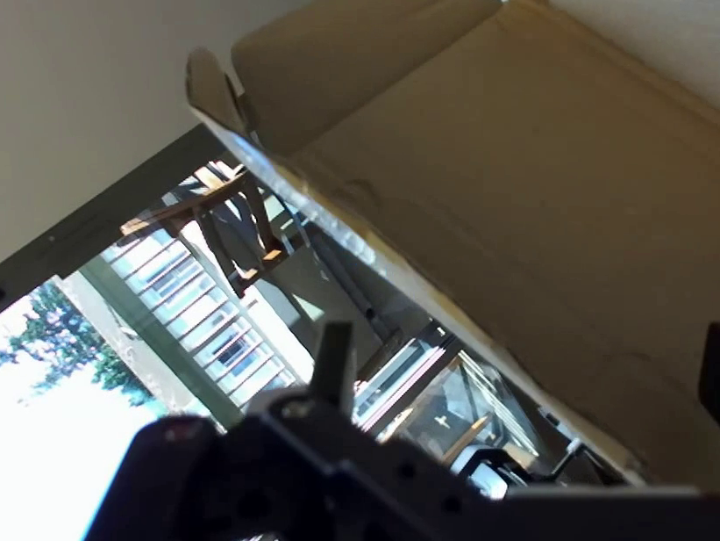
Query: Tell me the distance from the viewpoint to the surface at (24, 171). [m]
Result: Approx. 1.323 m
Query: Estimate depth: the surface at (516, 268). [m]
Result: Approx. 0.194 m
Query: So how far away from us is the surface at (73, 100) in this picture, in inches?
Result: Approx. 52.8 in
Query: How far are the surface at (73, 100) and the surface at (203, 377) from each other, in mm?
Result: Approx. 2954 mm
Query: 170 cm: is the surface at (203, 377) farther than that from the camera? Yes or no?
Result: Yes
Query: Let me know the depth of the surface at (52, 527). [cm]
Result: Approx. 387.4 cm
